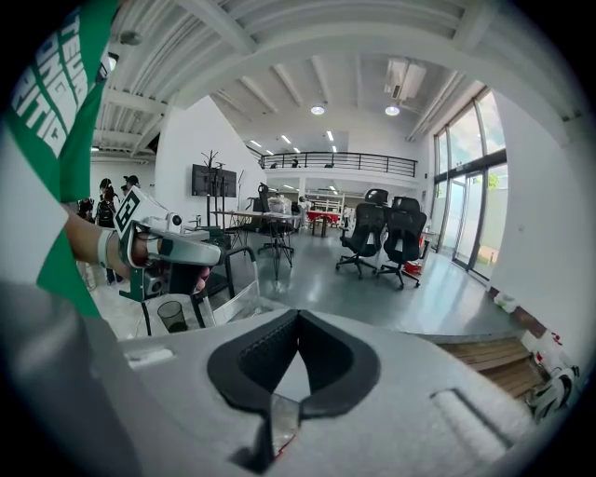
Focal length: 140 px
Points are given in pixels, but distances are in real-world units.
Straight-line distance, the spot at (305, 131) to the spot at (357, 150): 8.4 feet.
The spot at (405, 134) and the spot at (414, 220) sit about 21.8 feet from each other.
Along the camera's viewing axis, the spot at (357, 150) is 18.1 feet out.
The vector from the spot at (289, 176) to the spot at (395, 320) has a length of 22.5 feet.
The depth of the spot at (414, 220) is 4.2 feet.
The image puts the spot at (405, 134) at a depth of 14.8 feet.
